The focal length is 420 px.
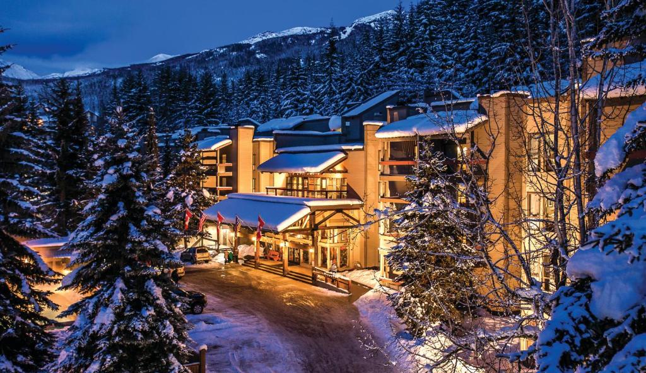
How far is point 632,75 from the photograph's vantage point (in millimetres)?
8641

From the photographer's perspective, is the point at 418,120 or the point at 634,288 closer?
the point at 634,288

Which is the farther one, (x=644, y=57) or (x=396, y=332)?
(x=396, y=332)

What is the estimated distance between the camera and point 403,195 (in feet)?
96.0

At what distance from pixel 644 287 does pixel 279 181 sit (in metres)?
38.6

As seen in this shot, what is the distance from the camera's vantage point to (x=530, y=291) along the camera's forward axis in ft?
20.9

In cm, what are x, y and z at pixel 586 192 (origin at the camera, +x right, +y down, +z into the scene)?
(559, 13, 888)

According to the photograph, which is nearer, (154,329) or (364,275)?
(154,329)

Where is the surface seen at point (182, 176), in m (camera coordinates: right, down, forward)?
(-13.28, -0.95, 39.53)

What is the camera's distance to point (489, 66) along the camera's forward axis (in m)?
42.8

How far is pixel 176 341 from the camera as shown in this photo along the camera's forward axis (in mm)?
12953

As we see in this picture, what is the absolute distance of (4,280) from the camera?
13.3m

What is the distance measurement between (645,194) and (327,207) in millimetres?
29079

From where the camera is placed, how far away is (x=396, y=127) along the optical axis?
29.5 metres

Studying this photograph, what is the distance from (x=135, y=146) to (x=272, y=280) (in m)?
19.9

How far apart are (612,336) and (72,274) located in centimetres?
1392

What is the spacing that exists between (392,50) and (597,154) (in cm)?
6021

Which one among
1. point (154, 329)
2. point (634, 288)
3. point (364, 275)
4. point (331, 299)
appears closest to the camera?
point (634, 288)

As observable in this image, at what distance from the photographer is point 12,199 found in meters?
13.9

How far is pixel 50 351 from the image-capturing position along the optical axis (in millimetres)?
14469

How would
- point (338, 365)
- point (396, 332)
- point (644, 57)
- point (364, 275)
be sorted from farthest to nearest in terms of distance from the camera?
point (364, 275) > point (396, 332) > point (338, 365) > point (644, 57)

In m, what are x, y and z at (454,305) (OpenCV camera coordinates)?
(5.95, 5.39, 18.89)

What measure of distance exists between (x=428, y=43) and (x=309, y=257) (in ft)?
124
